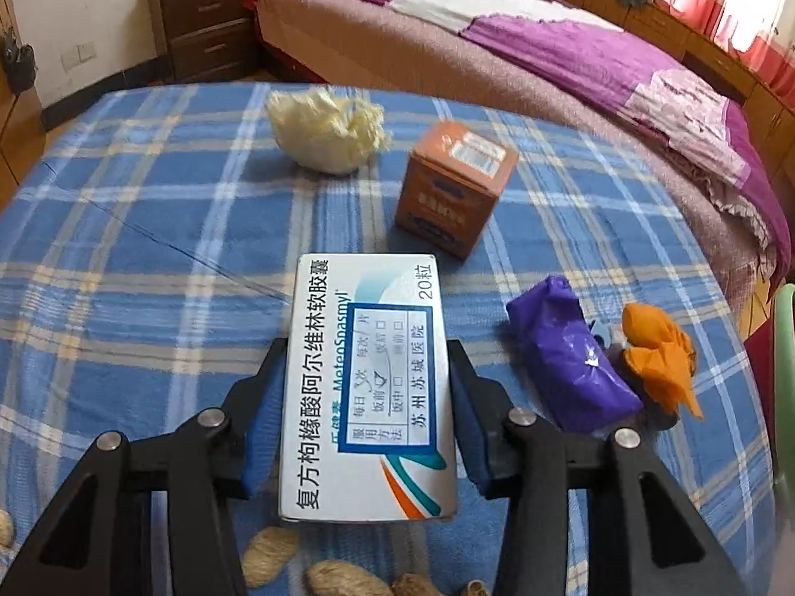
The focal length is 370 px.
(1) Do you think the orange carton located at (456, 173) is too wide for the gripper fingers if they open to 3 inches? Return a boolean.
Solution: false
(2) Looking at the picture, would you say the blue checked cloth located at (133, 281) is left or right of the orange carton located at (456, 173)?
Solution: left
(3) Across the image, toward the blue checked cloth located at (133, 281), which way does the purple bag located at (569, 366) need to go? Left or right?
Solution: left
